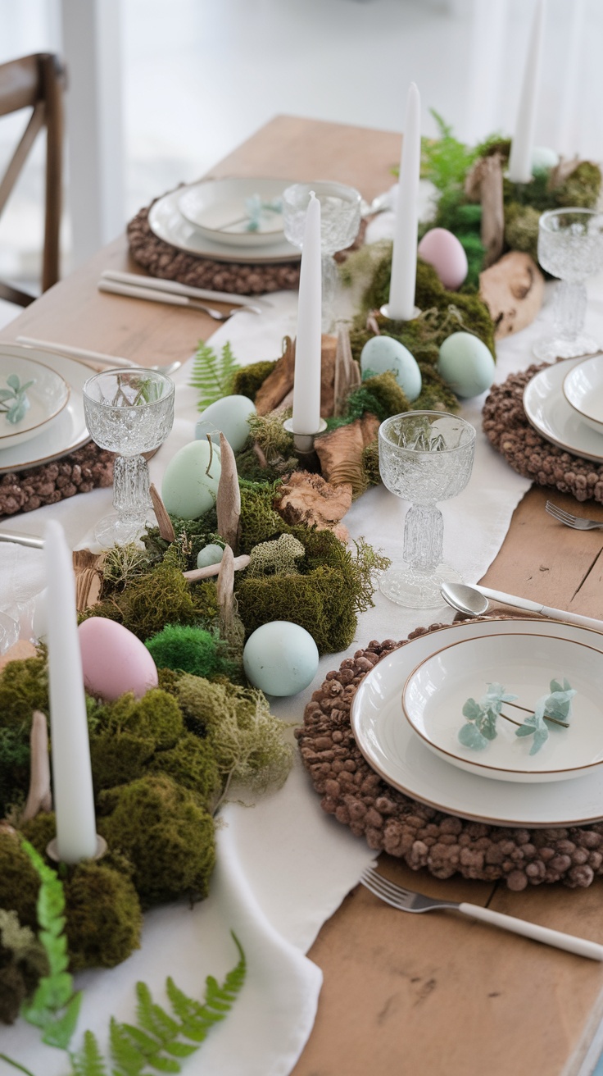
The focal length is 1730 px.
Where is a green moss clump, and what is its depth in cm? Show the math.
Pixel: (160, 837)
Edges: (124, 785), (200, 897)
Apparent size = √((200 − 124)² + (897 − 785)²) = 135 px
Actual size ≈ 9.9 cm
Distance from the camera = focal length × actual size / apparent size = 1730 × 9.9 / 135 = 126.9 cm
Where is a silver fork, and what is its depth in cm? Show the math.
Pixel: (476, 913)
Edges: (360, 880), (601, 951)
Apparent size = √((601 − 360)² + (951 − 880)²) = 251 px
Actual size ≈ 18.4 cm
Distance from the camera = focal length × actual size / apparent size = 1730 × 18.4 / 251 = 126.8 cm
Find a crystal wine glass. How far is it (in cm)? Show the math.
Pixel: (423, 482)
Edges: (416, 607), (429, 411)
Apparent size = √((429 − 416)² + (607 − 411)²) = 196 px
Actual size ≈ 18.3 cm
Distance from the camera = focal length × actual size / apparent size = 1730 × 18.3 / 196 = 161.5 cm
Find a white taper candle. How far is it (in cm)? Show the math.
Pixel: (66, 707)
Edges: (54, 520), (76, 862)
Apparent size = √((76 − 54)² + (862 − 520)²) = 343 px
Actual size ≈ 23.3 cm
Distance from the camera = focal length × actual size / apparent size = 1730 × 23.3 / 343 = 117.5 cm
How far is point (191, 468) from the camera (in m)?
1.614
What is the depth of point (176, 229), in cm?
231.3
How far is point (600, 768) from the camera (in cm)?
136.5
